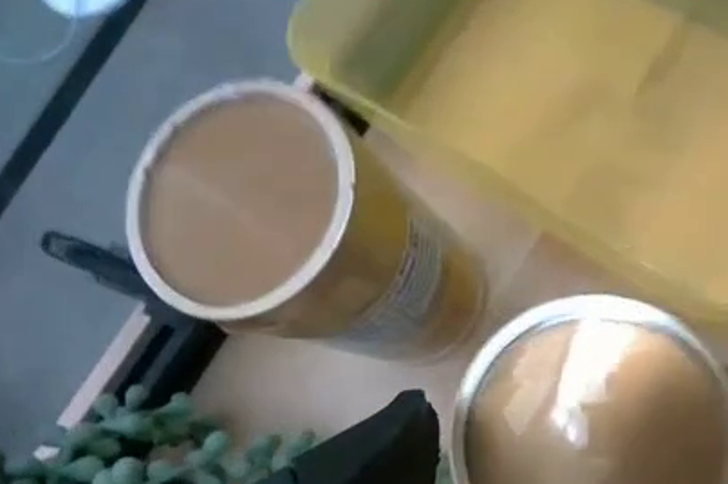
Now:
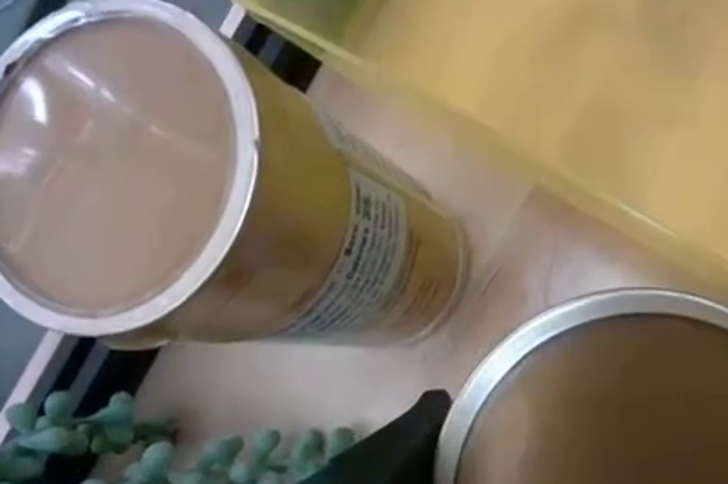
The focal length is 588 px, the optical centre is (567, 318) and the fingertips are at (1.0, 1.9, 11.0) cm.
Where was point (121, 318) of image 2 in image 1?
[238, 309]
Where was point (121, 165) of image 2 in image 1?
[248, 197]
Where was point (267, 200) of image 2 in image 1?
[353, 226]
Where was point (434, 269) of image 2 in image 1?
[460, 295]
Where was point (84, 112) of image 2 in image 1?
[228, 161]
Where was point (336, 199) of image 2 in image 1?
[397, 231]
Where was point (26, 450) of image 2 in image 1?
[109, 432]
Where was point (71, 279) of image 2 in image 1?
[200, 278]
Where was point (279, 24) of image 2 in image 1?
[340, 92]
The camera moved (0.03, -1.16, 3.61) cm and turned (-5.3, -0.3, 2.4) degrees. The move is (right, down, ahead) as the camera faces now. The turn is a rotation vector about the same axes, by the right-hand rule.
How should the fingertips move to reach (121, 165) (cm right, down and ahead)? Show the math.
In image 1: (248, 197)
Lens distortion: small
With the camera's turn undone = (248, 197) rotated by (5.3, 0.3, -2.4) degrees = (239, 153)
Parallax in x = 239 - 121 = 118 px
Pixels from centre = 239 - 567 = -328 px
Depth = (focal length * move right - pixels from centre * move ahead) / parallax = (588 * 0.03 - (-328) * 3.61) / 118 = (17.64 - (-1184.08)) / 118 = 1201.72 / 118 = 10.2 cm
Right of the camera = (x - centre x) * depth / focal length = (121 - 567) * 10.2 / 588 = -7.7 cm
Down from the camera = (y - centre y) * depth / focal length = (165 - 318) * 10.2 / 588 = -2.7 cm
From the fingertips = (right, down, depth) - fingertips = (-7.7, -2.7, 10.2) - (1.0, 1.9, 11.0) = (-8.7, -4.6, -0.8) cm
Between the fingers? no
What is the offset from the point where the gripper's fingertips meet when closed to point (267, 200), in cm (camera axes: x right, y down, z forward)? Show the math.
In image 1: (353, 226)
Lens distortion: small
With the camera's turn undone = (353, 226) rotated by (5.3, 0.3, -2.4) degrees = (348, 179)
Parallax in x = 348 - 267 = 81 px
Pixels from centre = 348 - 567 = -219 px
Depth = (focal length * move right - pixels from centre * move ahead) / parallax = (588 * 0.03 - (-219) * 3.61) / 81 = (17.64 - (-790.59)) / 81 = 808.23 / 81 = 10.0 cm
Right of the camera = (x - centre x) * depth / focal length = (267 - 567) * 10.0 / 588 = -5.1 cm
Down from the camera = (y - centre y) * depth / focal length = (200 - 318) * 10.0 / 588 = -2.0 cm
From the fingertips = (right, down, depth) - fingertips = (-5.1, -2.0, 10.0) - (1.0, 1.9, 11.0) = (-6.1, -3.9, -1.0) cm
Between the fingers? no
